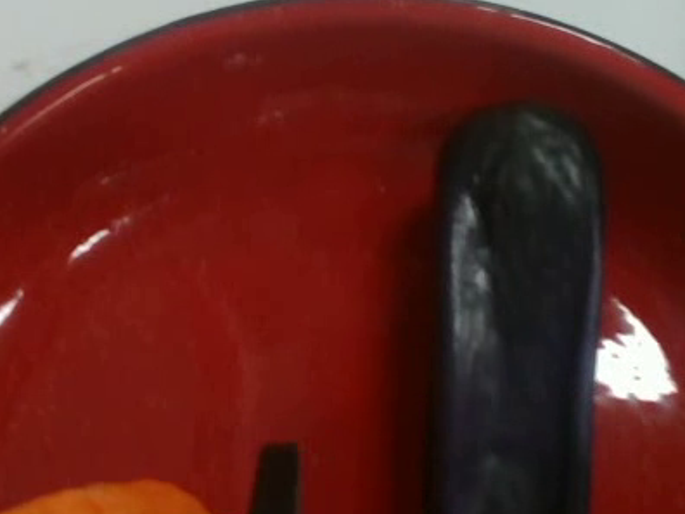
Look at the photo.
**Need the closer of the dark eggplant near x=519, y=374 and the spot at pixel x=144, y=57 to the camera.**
dark eggplant near x=519, y=374

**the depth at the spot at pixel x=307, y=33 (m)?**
0.260

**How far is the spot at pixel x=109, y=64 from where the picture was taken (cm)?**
25.5

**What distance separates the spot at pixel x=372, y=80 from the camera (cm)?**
26.6

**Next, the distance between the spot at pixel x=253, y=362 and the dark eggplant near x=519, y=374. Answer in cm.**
7.3

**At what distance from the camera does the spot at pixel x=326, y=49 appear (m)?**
0.262

